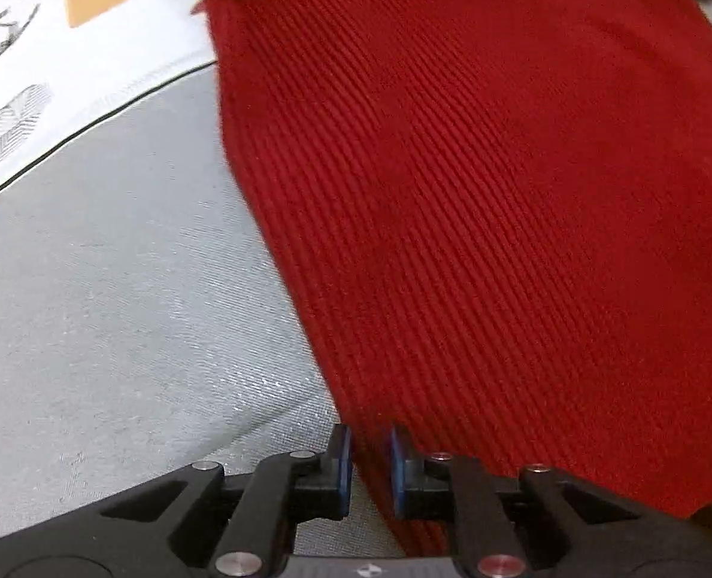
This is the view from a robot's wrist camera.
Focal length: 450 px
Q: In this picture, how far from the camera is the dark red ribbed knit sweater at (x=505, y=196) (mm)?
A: 195 millimeters
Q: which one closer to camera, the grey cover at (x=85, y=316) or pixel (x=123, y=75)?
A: The grey cover at (x=85, y=316)
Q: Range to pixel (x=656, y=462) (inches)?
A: 6.4 inches
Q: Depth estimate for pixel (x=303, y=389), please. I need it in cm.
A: 18.3 centimeters
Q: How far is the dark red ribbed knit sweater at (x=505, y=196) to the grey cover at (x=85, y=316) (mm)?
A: 207 millimeters
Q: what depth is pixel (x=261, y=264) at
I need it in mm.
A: 199 millimeters
